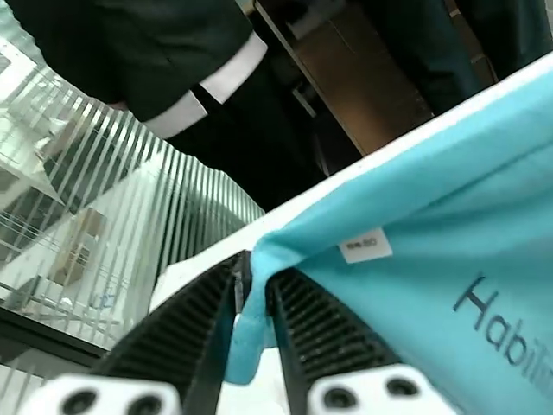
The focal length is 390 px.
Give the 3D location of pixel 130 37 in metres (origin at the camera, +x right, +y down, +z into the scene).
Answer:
(-0.270, -0.313, 0.725)

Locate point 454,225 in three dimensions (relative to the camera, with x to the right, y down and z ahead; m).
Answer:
(0.060, 0.006, 0.131)

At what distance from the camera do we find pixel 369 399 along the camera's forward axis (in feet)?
0.233

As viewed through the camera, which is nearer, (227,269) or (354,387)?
(354,387)

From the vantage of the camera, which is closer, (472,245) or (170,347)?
(170,347)

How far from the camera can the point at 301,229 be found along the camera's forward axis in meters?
0.130

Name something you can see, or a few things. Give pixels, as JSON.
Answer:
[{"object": "teal shirt", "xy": [449, 217]}]

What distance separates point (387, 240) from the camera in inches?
5.25

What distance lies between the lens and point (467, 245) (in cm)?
13.2

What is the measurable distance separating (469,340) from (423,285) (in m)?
0.024

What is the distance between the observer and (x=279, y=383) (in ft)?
1.581

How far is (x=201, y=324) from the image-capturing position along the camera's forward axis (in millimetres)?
97

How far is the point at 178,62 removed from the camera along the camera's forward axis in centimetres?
76.2

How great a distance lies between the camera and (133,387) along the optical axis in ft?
0.237

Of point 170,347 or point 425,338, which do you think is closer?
point 170,347

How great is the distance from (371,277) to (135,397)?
9.0cm

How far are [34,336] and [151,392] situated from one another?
652 millimetres

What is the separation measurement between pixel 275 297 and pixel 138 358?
0.041m
